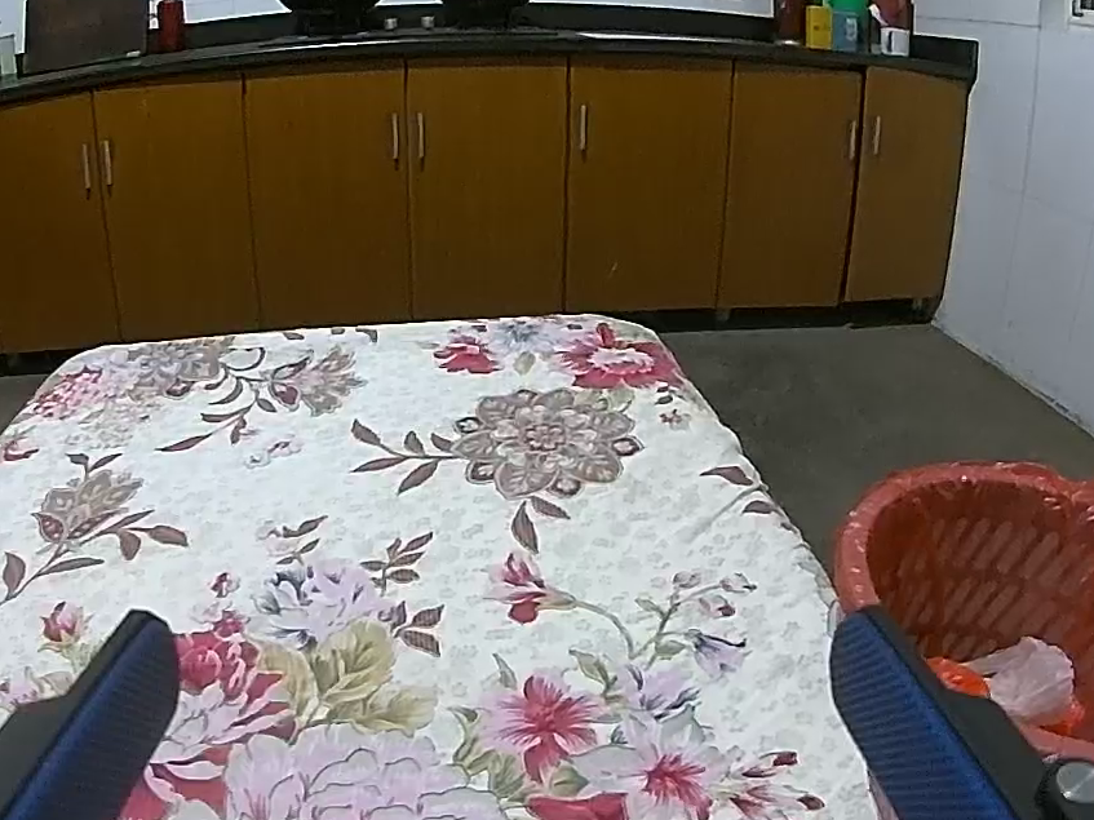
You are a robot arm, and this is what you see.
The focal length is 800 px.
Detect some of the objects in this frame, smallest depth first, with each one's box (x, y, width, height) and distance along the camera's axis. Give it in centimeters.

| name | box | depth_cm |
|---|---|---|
| white plastic bag | [965, 637, 108, 89] | 39.7 |
| yellow bottle | [805, 5, 29, 45] | 203.1 |

